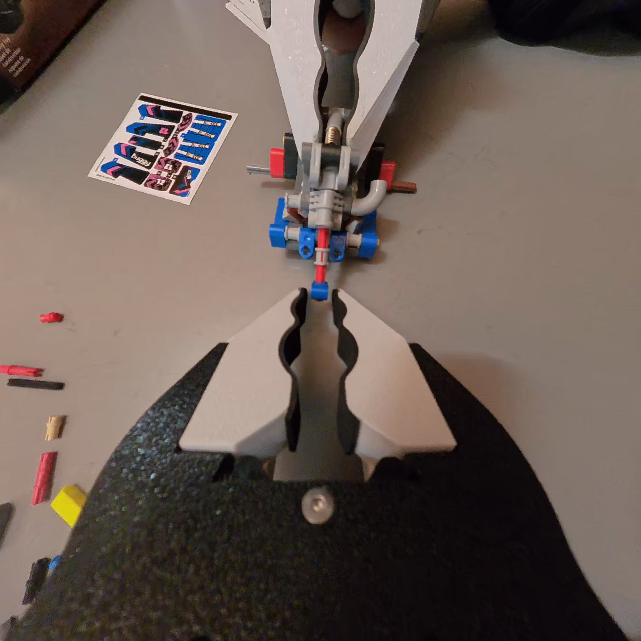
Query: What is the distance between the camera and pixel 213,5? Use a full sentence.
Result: The photo places pixel 213,5 at a depth of 22.8 centimetres.
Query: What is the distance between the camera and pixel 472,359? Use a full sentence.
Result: The photo places pixel 472,359 at a depth of 14.0 centimetres.
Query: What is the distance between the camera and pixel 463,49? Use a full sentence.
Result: The photo places pixel 463,49 at a depth of 19.1 centimetres.
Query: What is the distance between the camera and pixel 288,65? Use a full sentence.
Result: The photo places pixel 288,65 at a depth of 11.7 centimetres.
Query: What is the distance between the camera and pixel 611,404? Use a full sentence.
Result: The photo places pixel 611,404 at a depth of 12.8 centimetres.
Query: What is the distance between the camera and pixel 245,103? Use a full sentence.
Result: The photo places pixel 245,103 at a depth of 19.8 centimetres.
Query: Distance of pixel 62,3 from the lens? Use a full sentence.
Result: Pixel 62,3 lies at roughly 21.7 centimetres from the camera.
